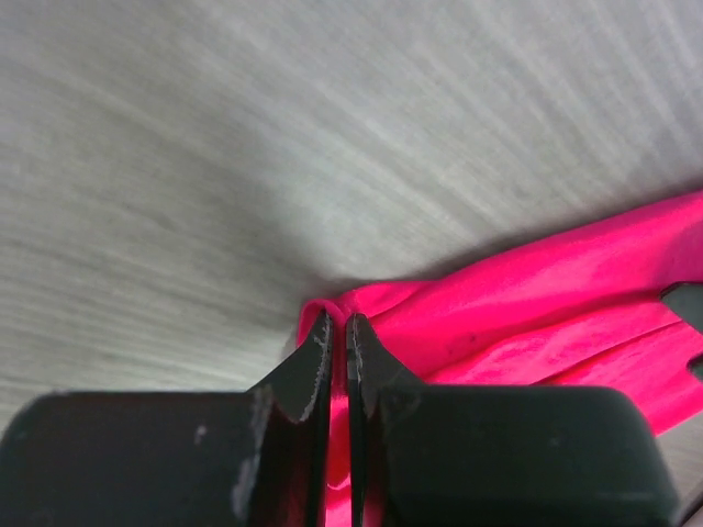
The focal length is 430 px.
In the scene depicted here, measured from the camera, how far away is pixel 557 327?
7.75 inches

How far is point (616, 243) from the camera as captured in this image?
7.33 inches

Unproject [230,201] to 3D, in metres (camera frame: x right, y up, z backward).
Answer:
(-0.034, 0.018, -0.120)

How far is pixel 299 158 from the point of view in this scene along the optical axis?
0.123 meters

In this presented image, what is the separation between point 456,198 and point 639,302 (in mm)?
130

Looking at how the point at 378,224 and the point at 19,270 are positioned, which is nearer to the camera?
the point at 19,270

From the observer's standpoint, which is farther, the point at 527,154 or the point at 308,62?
the point at 527,154

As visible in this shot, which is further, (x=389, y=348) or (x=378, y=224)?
(x=389, y=348)

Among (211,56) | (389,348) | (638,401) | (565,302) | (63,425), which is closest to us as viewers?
(63,425)

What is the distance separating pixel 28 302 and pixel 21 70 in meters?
0.056

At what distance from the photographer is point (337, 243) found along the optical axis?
14.1 cm

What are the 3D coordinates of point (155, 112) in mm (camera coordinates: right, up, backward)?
(-47, 37, -103)

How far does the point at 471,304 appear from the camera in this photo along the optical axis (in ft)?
0.554

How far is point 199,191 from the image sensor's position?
0.379 feet

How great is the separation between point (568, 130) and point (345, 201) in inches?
3.64

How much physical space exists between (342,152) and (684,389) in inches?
12.53

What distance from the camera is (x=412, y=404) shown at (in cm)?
3.3

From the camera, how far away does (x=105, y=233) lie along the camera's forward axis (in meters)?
0.110

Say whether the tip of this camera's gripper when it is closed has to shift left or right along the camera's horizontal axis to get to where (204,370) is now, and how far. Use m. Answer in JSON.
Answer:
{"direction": "left", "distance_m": 0.045}

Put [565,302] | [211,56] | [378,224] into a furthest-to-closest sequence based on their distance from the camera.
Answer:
[565,302] > [378,224] > [211,56]

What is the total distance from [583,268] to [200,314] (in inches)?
6.19

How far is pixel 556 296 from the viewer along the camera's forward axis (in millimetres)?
189

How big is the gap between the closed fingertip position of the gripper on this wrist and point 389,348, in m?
0.026

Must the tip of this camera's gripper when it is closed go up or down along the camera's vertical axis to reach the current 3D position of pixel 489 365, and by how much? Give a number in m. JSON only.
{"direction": "down", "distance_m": 0.026}

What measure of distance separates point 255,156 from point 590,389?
10.2 centimetres

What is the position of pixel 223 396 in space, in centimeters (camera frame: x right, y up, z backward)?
(-1.0, -1.0, -3.4)

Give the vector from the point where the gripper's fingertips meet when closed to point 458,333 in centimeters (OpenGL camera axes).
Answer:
(4.7, -0.9, -2.7)
